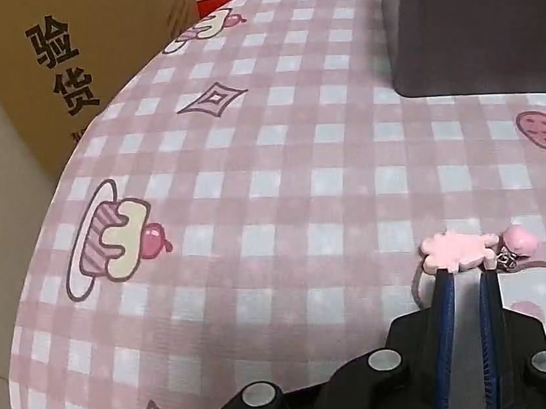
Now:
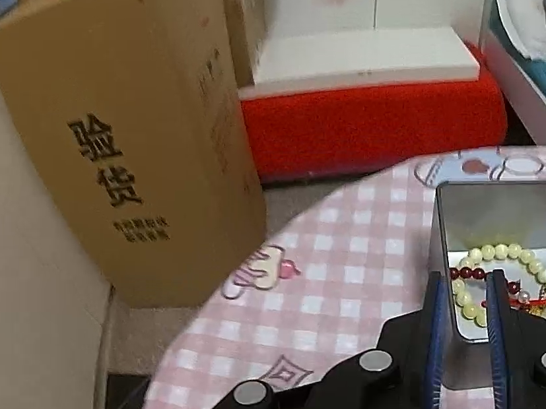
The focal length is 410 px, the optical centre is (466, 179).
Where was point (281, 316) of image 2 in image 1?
[220, 53]
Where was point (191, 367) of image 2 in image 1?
[114, 118]
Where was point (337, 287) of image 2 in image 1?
[283, 25]
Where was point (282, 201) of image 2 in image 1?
hidden
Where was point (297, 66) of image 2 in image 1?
out of view
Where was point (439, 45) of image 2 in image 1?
out of view
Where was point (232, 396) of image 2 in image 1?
on the gripper
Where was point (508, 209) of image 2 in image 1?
out of view
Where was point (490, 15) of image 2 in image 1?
out of view
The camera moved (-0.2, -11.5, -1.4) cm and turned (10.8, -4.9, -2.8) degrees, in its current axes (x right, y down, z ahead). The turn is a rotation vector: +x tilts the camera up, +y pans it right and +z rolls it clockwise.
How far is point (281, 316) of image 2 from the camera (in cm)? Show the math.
In image 1: (220, 53)
Lens distortion: too large to triangulate
Estimated depth ≈ 21.1 cm
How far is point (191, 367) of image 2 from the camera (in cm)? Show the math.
In image 1: (114, 118)
Lens distortion: too large to triangulate
Estimated depth ≈ 17.4 cm
